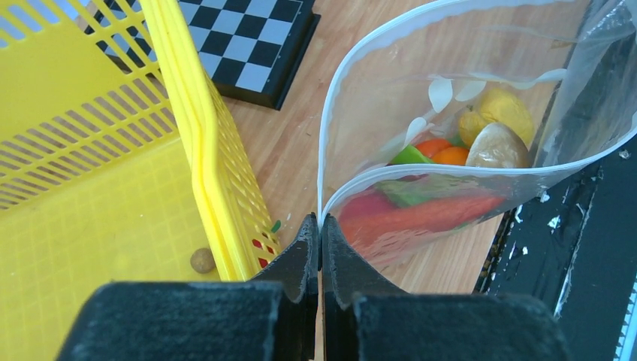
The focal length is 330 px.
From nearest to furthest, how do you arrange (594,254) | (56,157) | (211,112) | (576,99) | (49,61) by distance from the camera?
(211,112), (576,99), (49,61), (594,254), (56,157)

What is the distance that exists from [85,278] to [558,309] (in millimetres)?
521

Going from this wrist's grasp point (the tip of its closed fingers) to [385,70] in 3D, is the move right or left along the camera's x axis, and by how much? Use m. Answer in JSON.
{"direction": "right", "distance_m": 0.034}

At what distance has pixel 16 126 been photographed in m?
0.322

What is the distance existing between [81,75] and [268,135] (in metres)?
0.198

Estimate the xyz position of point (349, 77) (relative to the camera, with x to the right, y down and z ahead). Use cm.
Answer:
(1.2, -5.0, 15.4)

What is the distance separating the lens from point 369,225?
18.2cm

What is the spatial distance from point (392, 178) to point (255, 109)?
1.070 ft

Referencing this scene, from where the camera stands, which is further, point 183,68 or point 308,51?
point 308,51

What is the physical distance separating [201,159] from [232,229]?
1.43 inches

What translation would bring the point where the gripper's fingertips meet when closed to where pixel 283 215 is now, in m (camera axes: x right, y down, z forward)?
(-0.046, 0.020, 0.230)

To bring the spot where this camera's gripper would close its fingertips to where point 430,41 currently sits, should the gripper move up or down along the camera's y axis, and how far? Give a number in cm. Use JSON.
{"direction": "up", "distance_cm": 9.2}

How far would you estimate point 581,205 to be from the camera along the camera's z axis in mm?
334

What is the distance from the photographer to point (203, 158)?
0.498ft

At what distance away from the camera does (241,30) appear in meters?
0.423

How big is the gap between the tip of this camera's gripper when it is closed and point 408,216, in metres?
0.059

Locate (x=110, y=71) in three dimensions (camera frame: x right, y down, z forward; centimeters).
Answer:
(-20.8, -10.9, 31.3)

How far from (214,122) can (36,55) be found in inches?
9.56

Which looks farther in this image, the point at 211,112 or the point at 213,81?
the point at 213,81

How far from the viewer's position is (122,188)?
1.370ft

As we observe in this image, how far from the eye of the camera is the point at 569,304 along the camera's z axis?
31.0cm

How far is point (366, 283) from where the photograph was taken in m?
0.077

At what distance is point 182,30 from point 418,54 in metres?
0.126

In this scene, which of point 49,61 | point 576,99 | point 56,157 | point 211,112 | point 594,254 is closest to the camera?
point 211,112

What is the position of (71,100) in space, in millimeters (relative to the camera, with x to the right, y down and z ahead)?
(-253, -83, 322)

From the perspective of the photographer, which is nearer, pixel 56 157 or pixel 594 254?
pixel 594 254

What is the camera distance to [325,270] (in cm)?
8.7
